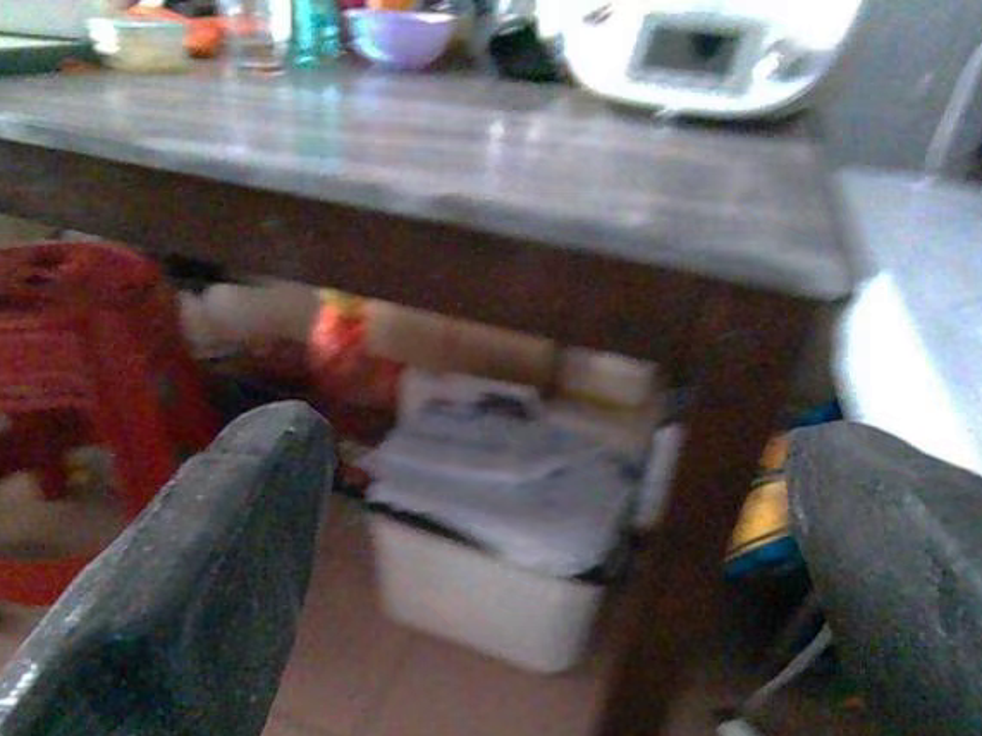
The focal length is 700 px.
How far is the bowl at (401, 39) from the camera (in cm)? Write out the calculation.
Real size: about 12.1 cm
Edges: (354, 38), (450, 42)
Size in the image = sqrt((450 - 354)^2 + (42 - 38)^2) = 96 px
Depth = focal length * real size / size in the image = 700 * 12.1 / 96 = 88.2 cm
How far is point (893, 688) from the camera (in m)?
0.076
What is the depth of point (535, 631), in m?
0.914
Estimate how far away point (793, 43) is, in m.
0.653
